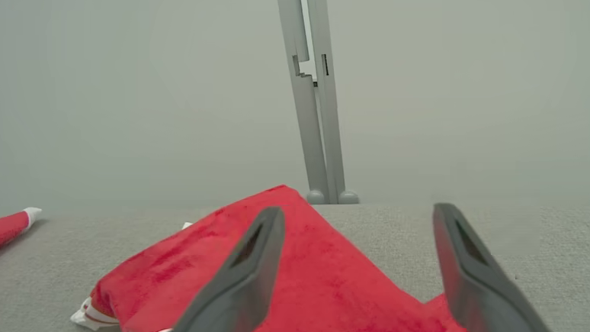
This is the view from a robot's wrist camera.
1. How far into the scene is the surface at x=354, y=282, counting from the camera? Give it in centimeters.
It's about 23.5 cm away.
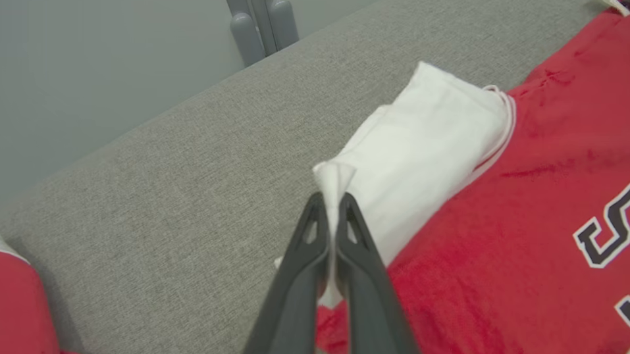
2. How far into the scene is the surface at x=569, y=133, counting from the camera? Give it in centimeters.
It's about 19.7 cm away.
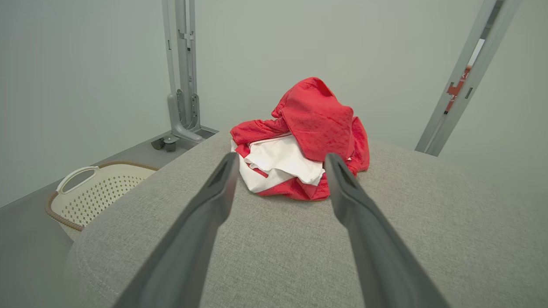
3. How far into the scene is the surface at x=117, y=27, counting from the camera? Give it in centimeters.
It's about 64.3 cm away.
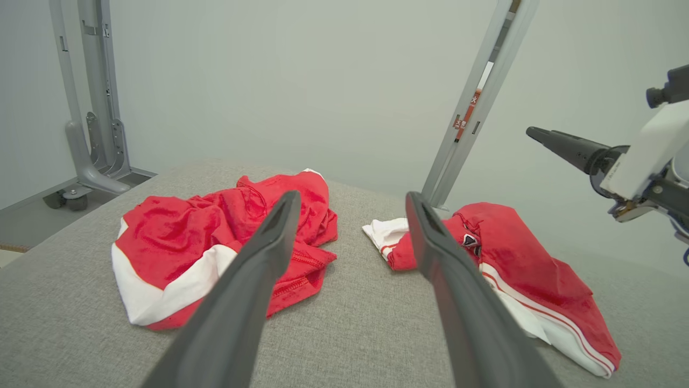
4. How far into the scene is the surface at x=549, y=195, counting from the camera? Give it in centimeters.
It's about 74.7 cm away.
